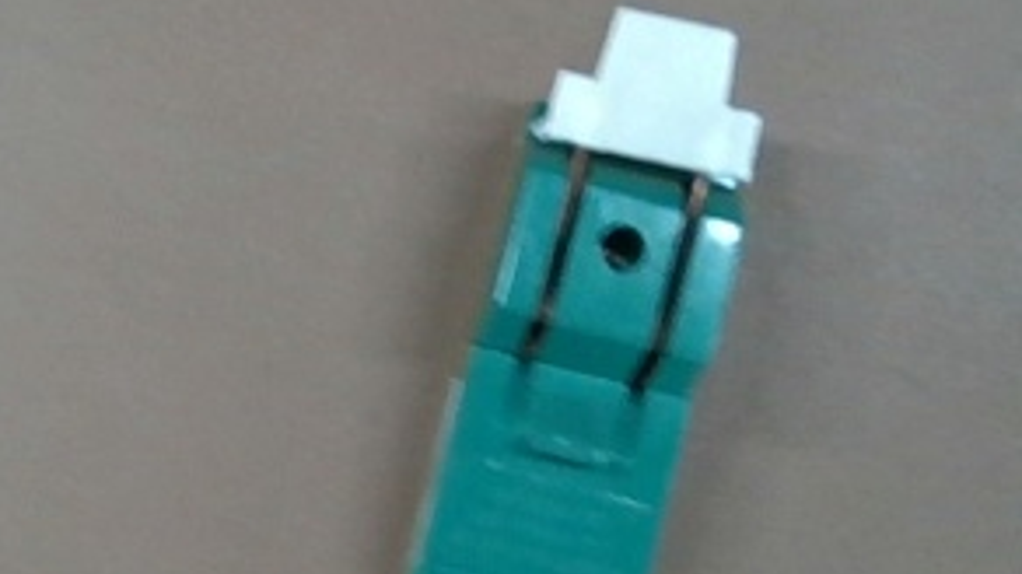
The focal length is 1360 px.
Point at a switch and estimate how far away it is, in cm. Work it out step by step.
Location: (586, 418)
Edge pixels: (470, 346), (692, 409)
Size in pixels = sqrt((692 - 470)**2 + (409 - 346)**2) = 231 px
Real size ~ 4.4 cm
Depth = focal length * real size / size in pixels = 1360 * 4.4 / 231 = 25.9 cm
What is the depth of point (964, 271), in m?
0.289
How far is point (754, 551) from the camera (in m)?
0.284
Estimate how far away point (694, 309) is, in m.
0.245
